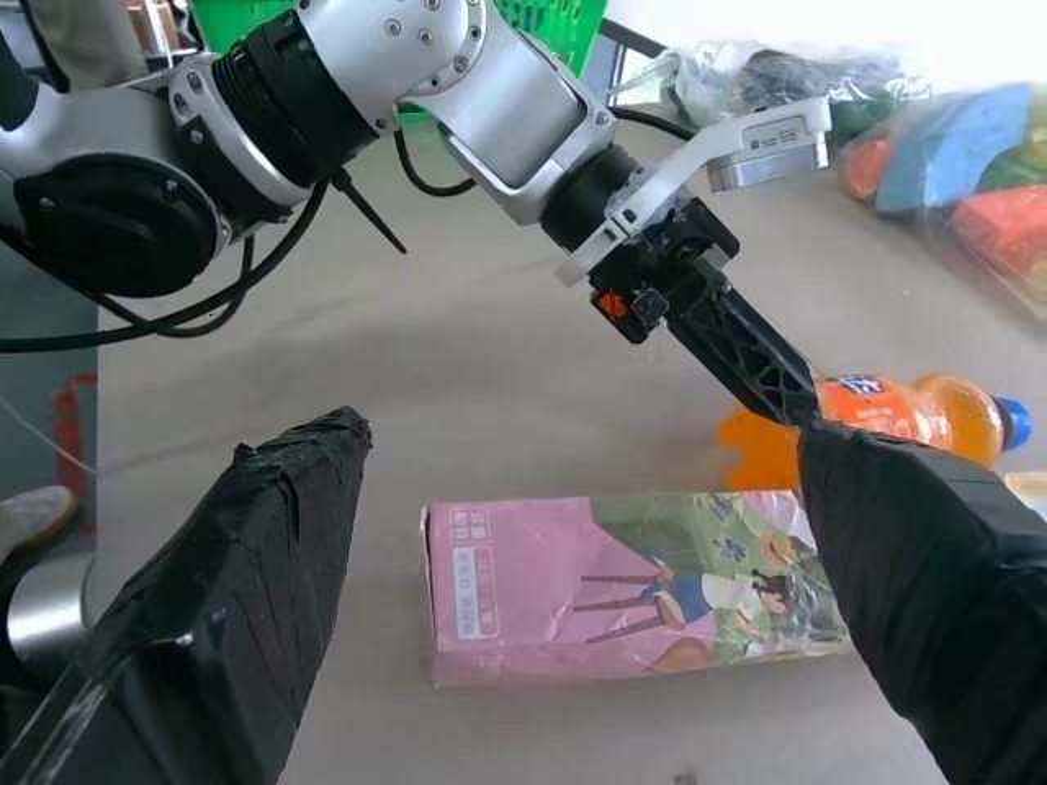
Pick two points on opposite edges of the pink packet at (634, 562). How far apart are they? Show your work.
Physical size: about 5.9 cm
Edges: (631, 500), (640, 674)
Apparent size = sqrt((640 - 631)^2 + (674 - 500)^2) = 174 px
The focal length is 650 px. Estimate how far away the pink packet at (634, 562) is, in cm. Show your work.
Distance = focal length * physical size / apparent size = 650 * 5.9 / 174 = 22.0 cm
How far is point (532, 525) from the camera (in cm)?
22.6
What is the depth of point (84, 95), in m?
0.23
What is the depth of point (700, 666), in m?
0.22
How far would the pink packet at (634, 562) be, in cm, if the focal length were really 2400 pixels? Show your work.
Distance = focal length * physical size / apparent size = 2400 * 5.9 / 174 = 81.4 cm
